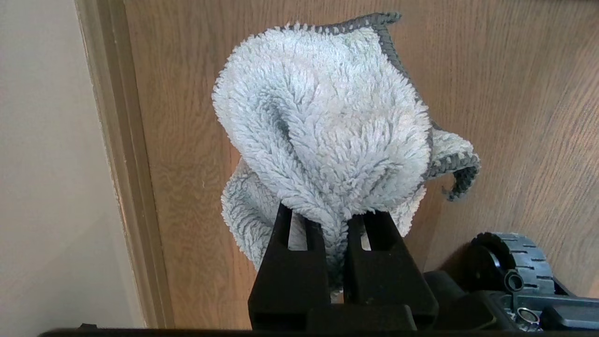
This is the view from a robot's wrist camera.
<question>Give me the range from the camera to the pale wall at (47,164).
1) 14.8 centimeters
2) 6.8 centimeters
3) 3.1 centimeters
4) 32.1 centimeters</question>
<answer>4</answer>
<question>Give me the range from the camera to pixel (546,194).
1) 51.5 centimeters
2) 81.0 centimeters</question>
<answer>1</answer>
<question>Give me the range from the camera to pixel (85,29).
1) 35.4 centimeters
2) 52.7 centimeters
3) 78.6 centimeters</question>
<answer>1</answer>
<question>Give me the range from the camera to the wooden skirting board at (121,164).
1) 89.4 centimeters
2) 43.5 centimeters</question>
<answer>2</answer>
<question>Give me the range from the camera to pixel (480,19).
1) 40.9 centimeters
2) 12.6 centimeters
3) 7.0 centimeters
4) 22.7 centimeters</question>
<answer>1</answer>
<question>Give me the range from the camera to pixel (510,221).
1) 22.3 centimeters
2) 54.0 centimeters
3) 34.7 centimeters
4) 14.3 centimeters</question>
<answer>2</answer>
